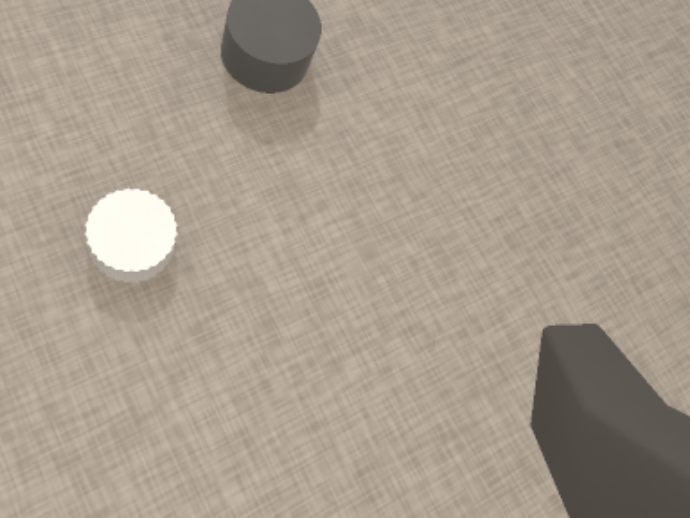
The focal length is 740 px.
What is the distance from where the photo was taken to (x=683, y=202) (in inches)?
15.63

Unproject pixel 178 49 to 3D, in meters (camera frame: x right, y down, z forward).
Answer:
(-0.080, -0.101, 0.348)

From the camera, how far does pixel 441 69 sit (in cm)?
38.4

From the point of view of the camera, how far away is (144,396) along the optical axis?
29.4 cm

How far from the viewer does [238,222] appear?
0.33m

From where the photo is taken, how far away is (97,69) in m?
0.33

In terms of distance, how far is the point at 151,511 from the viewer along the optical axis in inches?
11.11

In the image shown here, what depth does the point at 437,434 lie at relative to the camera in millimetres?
322

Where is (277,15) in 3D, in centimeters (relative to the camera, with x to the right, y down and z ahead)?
(-3.1, -11.3, 33.7)

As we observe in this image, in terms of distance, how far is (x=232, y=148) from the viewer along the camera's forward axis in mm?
339
